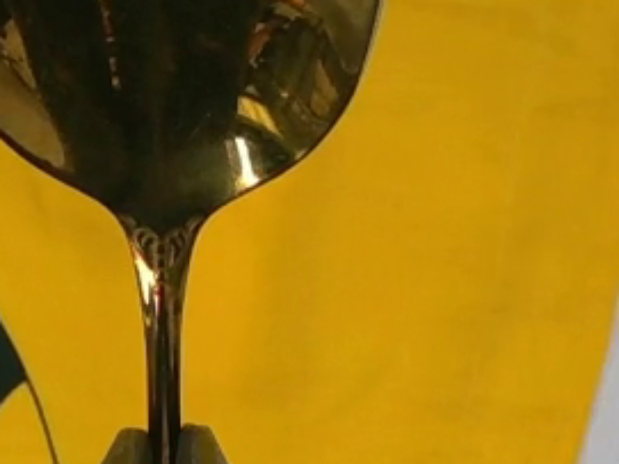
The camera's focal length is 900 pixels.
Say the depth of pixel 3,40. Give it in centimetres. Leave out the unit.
10.3
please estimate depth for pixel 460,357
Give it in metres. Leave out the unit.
0.316
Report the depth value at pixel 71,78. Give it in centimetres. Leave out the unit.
10.6
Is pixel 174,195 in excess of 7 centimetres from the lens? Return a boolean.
True
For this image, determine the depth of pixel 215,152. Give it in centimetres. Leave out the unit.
11.2
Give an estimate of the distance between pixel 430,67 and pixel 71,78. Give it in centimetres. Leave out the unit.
20.4
